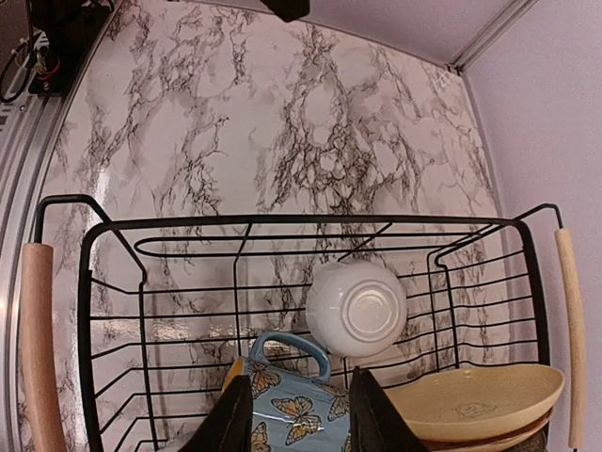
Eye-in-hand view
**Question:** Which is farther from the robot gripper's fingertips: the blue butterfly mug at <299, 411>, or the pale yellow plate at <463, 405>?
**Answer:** The pale yellow plate

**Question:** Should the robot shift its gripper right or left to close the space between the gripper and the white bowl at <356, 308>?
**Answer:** Right

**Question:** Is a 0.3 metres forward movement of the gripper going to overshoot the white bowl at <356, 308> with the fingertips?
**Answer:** Yes

